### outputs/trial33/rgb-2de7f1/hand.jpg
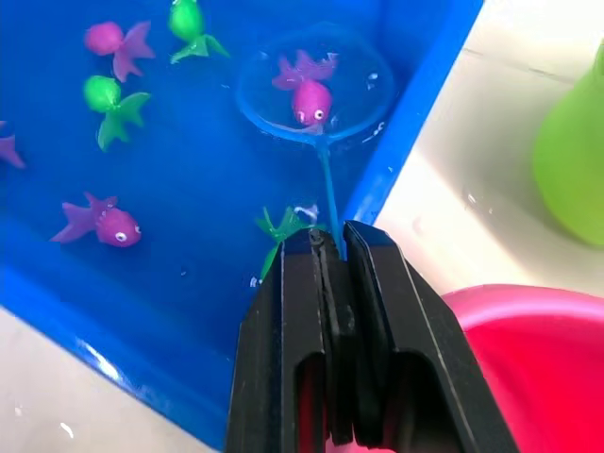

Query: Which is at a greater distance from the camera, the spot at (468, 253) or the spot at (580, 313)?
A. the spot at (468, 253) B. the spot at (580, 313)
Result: A
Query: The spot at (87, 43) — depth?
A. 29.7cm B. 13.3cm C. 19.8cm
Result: C
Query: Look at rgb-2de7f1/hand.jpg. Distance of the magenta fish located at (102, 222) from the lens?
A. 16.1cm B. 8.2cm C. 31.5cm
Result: A
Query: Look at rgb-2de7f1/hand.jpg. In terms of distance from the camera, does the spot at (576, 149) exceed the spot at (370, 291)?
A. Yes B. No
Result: A
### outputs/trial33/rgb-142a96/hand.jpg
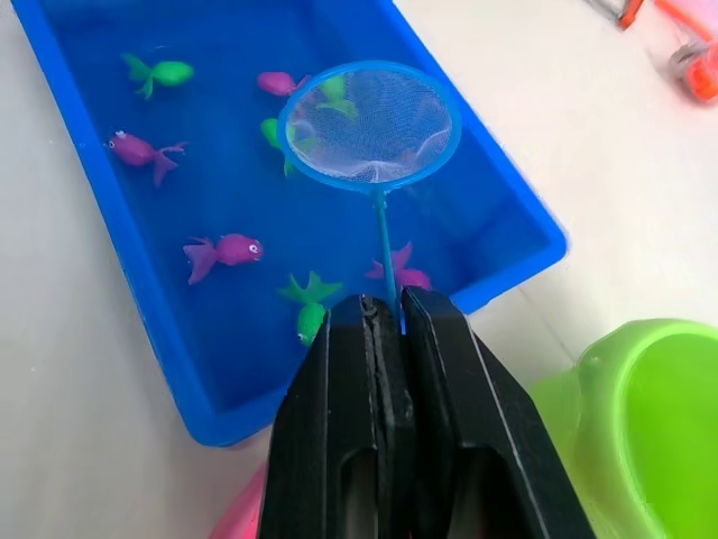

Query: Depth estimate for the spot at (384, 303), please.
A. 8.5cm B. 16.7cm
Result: A
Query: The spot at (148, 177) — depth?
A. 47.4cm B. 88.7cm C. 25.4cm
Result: C
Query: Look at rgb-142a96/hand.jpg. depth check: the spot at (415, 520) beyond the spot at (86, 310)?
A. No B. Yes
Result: A
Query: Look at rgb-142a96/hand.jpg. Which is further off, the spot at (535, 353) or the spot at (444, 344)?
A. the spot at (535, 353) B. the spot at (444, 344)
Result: A
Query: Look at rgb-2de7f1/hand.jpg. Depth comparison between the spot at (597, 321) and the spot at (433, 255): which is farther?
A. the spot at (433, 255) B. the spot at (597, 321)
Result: A
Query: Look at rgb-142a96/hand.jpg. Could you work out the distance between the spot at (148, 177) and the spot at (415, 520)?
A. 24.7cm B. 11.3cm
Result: A
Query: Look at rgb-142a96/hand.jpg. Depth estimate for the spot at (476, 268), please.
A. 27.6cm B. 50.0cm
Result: A
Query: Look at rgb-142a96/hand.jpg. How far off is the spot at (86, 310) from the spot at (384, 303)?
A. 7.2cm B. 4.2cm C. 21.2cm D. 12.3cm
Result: C
